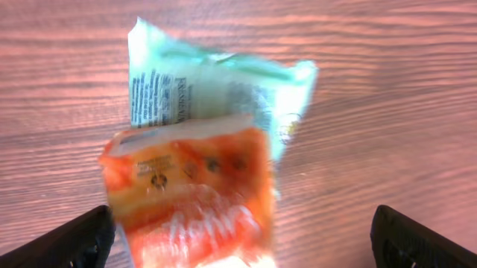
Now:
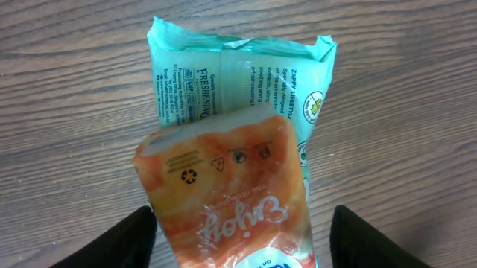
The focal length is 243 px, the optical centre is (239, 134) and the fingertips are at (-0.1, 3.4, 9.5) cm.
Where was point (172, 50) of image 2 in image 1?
[152, 55]
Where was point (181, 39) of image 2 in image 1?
[163, 45]
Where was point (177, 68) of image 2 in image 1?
[156, 73]
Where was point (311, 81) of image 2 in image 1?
[289, 102]
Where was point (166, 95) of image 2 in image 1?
[141, 100]
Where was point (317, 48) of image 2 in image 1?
[298, 71]
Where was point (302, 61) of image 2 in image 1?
[281, 82]
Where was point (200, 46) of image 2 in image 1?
[181, 54]
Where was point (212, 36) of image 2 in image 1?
[195, 46]
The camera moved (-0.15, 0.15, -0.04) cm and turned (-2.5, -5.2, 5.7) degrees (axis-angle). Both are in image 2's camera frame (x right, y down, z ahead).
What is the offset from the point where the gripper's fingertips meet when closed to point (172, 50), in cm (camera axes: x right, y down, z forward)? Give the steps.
Same point in image 1: (152, 55)
Lens distortion: small
Corrected for the turn = (152, 55) rotated by (2.5, 5.2, -5.7) degrees = (167, 53)
Parallax in x = 167 - 172 = -5 px, too small to triangulate
Estimated depth ≈ 9.6 cm
Right of the camera = (x - centre x) × depth / focal length = (172 - 239) × 9.6 / 243 = -2.6 cm
Down from the camera = (y - centre y) × depth / focal length = (50 - 134) × 9.6 / 243 = -3.3 cm
From the fingertips = (right, down, depth) - fingertips = (-2.6, -3.3, 9.6) - (-0.1, 3.4, 9.5) = (-2.5, -6.7, 0.1) cm
Between the fingers? no
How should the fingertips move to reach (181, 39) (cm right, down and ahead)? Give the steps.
Same point in image 1: (163, 45)
Lens distortion: small
Corrected for the turn = (163, 45) rotated by (2.5, 5.2, -5.7) degrees = (177, 42)
Parallax in x = 177 - 181 = -4 px, too small to triangulate
Estimated depth ≈ 9.5 cm
Right of the camera = (x - centre x) × depth / focal length = (181 - 239) × 9.5 / 243 = -2.3 cm
Down from the camera = (y - centre y) × depth / focal length = (39 - 134) × 9.5 / 243 = -3.7 cm
From the fingertips = (right, down, depth) - fingertips = (-2.3, -3.7, 9.5) - (-0.1, 3.4, 9.5) = (-2.2, -7.1, 0.0) cm
Between the fingers? no
